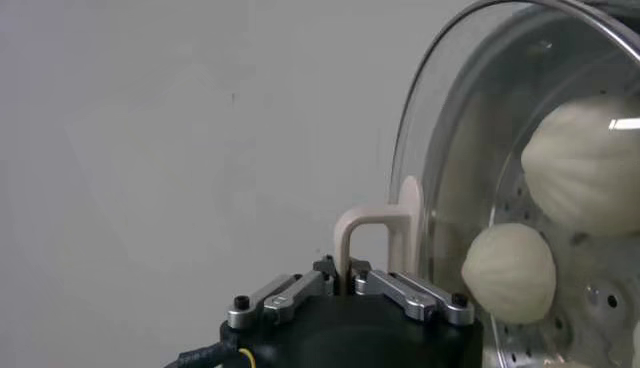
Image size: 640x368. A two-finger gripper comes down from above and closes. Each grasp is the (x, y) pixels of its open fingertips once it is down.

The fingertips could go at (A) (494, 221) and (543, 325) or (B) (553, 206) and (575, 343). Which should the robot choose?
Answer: A

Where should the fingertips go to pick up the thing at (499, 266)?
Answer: [[501, 218], [530, 332]]

